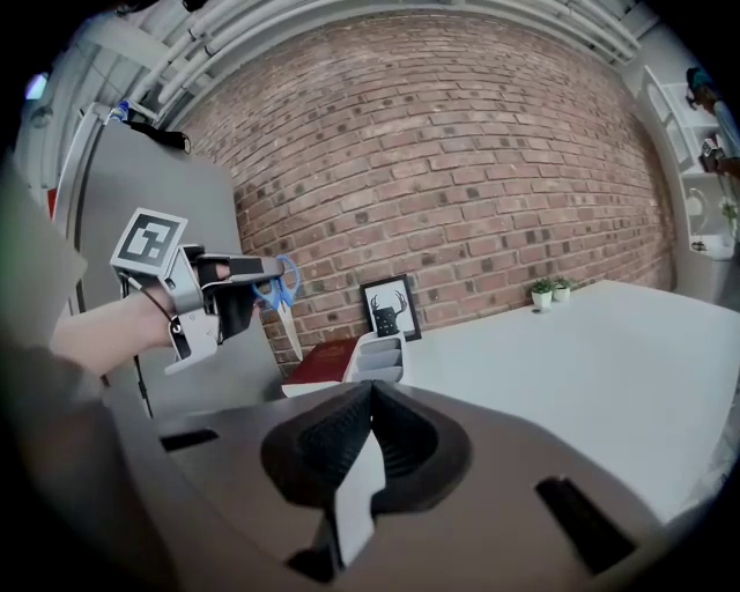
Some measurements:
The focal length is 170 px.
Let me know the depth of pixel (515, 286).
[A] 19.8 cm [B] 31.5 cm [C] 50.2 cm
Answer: C
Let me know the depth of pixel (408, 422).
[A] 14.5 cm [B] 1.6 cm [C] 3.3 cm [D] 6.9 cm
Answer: D
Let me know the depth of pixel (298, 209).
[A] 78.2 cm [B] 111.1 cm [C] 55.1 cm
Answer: C
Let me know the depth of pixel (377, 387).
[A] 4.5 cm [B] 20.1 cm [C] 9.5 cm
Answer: C
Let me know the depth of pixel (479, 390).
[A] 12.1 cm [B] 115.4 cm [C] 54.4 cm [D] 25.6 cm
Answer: D
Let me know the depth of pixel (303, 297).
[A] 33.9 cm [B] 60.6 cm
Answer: B
